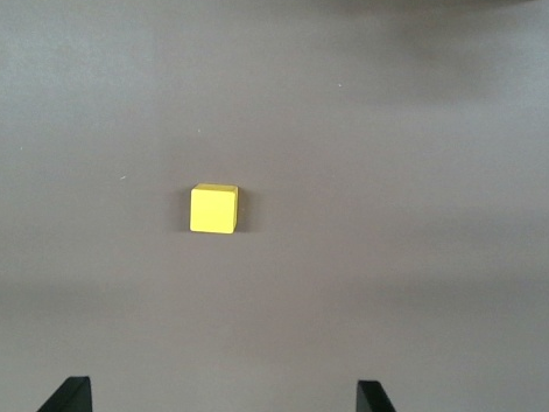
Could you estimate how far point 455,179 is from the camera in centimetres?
55.3

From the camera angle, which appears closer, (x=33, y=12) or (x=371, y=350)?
(x=33, y=12)

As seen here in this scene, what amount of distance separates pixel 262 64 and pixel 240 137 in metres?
0.086

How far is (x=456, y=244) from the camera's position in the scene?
0.568 metres

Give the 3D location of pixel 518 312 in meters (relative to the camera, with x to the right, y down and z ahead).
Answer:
(0.315, 0.138, 0.585)

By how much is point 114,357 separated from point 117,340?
27mm

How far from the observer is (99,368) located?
60.5 cm

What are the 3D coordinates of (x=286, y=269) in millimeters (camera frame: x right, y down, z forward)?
(14, 81, 576)

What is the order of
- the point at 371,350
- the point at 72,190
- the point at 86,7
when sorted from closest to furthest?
the point at 86,7
the point at 72,190
the point at 371,350

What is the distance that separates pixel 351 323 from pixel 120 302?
0.306 metres

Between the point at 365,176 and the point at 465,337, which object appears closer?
the point at 365,176

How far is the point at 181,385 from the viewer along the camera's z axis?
0.609 m

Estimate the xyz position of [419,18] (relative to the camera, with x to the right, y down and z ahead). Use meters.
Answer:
(0.161, -0.210, 0.518)

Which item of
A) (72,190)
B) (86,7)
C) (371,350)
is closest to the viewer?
(86,7)

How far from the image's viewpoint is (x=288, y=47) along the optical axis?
524 mm

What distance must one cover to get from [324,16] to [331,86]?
7.7cm

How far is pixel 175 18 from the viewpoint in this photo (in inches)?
20.40

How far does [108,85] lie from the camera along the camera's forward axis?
0.533m

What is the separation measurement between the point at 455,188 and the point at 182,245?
13.55 inches

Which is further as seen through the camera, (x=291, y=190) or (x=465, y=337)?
(x=465, y=337)

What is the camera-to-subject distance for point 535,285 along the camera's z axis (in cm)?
57.8

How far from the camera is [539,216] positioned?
56.1 cm

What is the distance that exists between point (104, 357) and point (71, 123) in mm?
315
